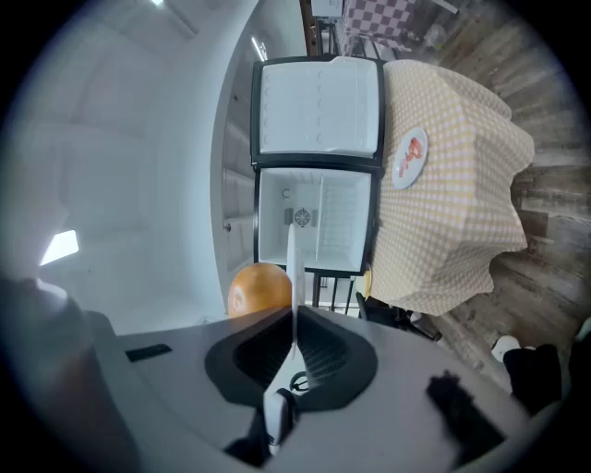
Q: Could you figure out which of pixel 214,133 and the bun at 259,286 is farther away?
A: pixel 214,133
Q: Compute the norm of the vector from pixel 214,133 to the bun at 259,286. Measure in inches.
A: 77.5 inches
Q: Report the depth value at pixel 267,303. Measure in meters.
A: 0.111 meters
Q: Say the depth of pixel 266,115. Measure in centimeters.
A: 39.4 centimeters
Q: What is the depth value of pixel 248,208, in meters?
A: 4.134 meters
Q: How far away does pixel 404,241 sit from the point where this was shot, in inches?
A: 13.0 inches
